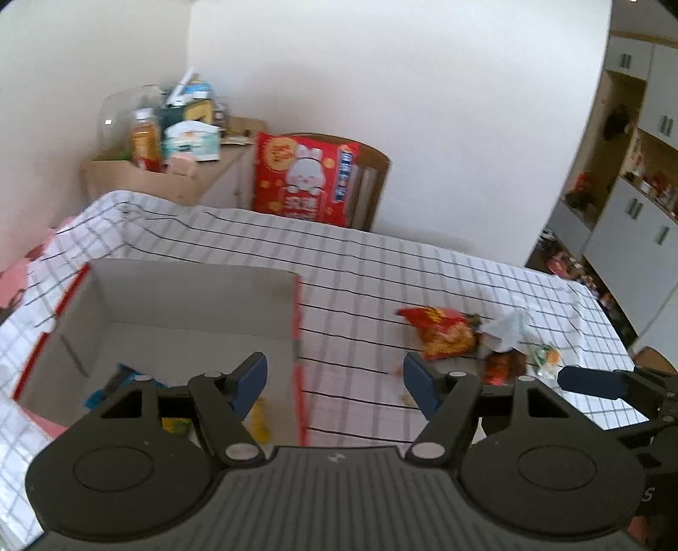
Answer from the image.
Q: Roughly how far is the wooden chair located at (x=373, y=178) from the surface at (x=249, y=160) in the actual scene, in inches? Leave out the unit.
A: 17.3
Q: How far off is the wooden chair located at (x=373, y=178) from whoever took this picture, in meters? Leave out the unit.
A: 1.100
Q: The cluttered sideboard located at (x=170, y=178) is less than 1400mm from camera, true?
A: Yes.
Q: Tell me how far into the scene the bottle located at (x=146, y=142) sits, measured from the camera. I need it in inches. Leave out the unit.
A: 22.0
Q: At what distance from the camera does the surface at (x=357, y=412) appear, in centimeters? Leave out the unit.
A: 34.6
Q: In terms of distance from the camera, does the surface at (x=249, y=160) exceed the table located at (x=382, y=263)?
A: Yes.
